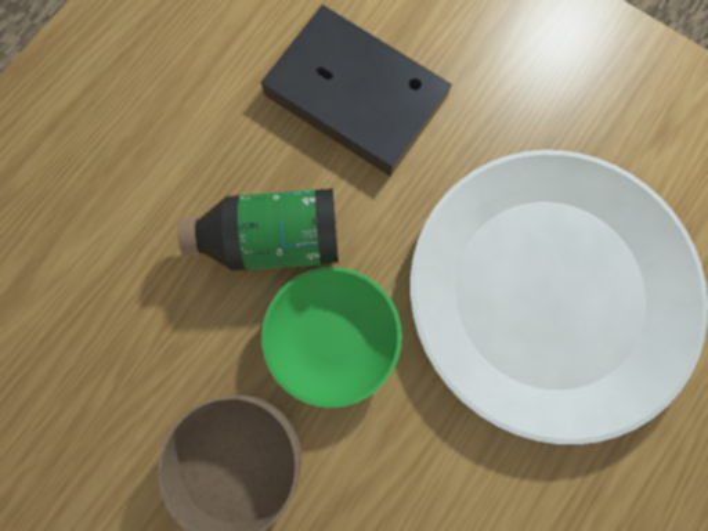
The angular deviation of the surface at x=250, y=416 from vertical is 90°.
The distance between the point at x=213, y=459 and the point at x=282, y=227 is 0.193 m.
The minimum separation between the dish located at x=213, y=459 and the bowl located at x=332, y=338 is 0.016 m.
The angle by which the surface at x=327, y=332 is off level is 0°.
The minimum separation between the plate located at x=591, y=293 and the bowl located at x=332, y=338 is 0.013 m.
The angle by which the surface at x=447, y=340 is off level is 27°.
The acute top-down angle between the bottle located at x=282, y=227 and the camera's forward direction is 83°.
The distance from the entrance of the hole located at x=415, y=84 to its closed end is 0.012 m.
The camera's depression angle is 78°.
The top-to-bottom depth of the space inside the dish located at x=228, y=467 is 0.041 m.
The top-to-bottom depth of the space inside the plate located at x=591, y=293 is 0.019 m.
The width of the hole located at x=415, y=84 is 0.012 m.
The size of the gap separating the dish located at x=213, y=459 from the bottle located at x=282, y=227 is 0.098 m.
